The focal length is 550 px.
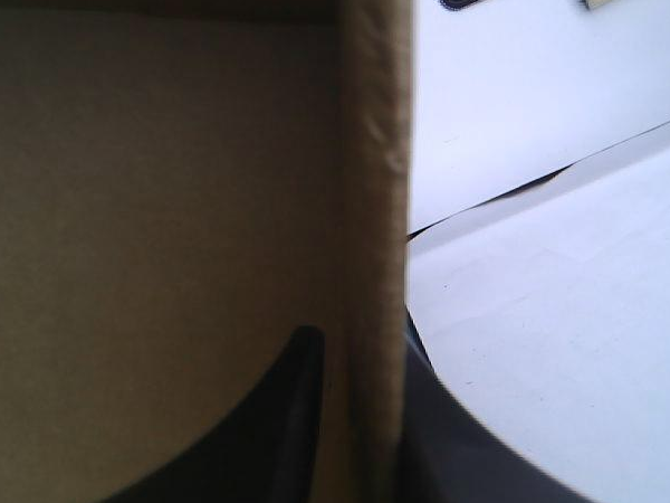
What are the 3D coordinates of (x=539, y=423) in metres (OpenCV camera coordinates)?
(0.123, 0.103, 0.340)

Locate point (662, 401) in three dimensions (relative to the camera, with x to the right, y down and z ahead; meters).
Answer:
(0.202, 0.092, 0.346)

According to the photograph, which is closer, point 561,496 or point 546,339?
point 561,496

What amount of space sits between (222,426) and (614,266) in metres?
0.320

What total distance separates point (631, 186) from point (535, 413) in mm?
151

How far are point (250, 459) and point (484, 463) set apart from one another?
3.0cm

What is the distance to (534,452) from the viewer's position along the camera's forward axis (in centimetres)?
34.0

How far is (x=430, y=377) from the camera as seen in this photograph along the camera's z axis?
3.86 inches

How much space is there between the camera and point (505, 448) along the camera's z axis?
0.252 ft

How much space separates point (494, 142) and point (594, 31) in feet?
0.329

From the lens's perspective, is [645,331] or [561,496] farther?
[645,331]

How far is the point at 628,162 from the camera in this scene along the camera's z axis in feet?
1.129

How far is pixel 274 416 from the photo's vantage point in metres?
0.084

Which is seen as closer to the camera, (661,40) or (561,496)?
(561,496)

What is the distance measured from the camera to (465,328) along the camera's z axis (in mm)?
331

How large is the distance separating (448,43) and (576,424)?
250mm

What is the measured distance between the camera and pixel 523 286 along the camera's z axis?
0.335 m

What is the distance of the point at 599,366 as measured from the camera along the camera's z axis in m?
0.342

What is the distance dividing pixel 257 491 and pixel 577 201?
32.2 cm

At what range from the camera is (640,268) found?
0.341 metres

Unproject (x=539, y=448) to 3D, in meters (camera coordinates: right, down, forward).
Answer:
(0.123, 0.118, 0.340)
